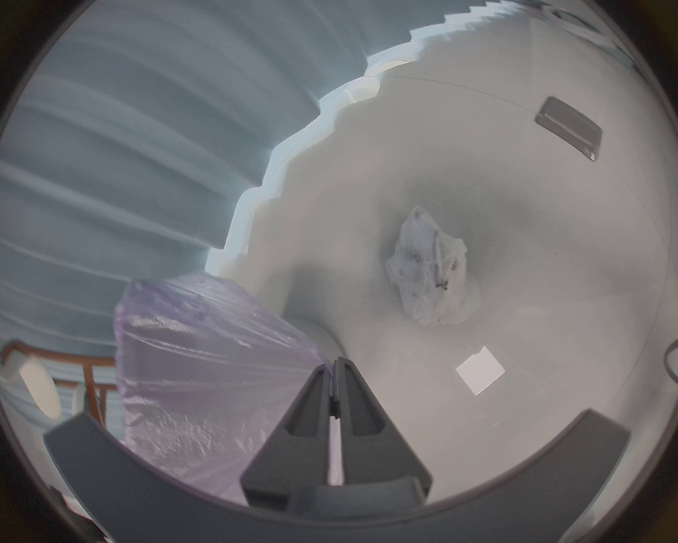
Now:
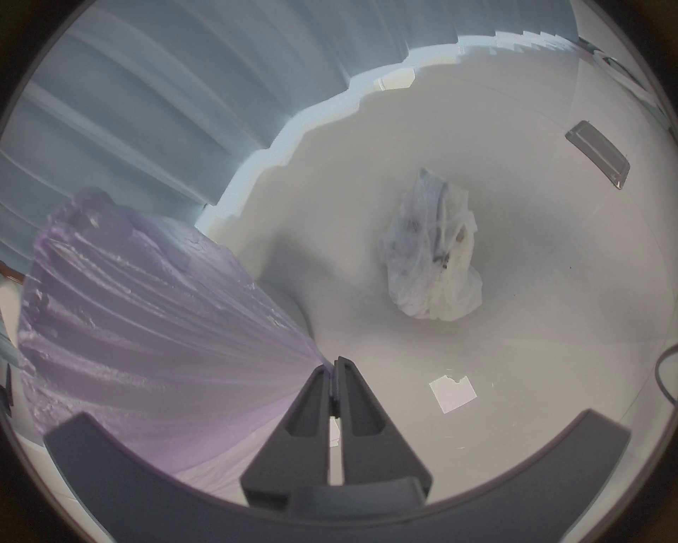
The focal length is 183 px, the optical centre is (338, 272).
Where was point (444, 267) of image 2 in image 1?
[445, 289]
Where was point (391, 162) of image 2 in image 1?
[381, 185]
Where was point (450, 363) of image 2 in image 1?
[464, 355]
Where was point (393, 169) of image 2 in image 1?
[384, 193]
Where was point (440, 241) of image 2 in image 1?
[439, 273]
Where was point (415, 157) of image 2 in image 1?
[401, 178]
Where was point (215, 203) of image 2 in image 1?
[222, 246]
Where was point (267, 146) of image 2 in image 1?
[259, 184]
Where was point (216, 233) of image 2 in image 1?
[229, 273]
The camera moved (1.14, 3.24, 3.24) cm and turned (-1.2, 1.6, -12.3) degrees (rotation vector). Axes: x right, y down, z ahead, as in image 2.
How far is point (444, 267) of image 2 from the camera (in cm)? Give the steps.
Same point in image 1: (445, 289)
Lens distortion: too large to triangulate
Depth ≈ 10.6 cm
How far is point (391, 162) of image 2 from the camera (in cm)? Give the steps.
Same point in image 1: (381, 185)
Lens distortion: too large to triangulate
Depth ≈ 22.5 cm
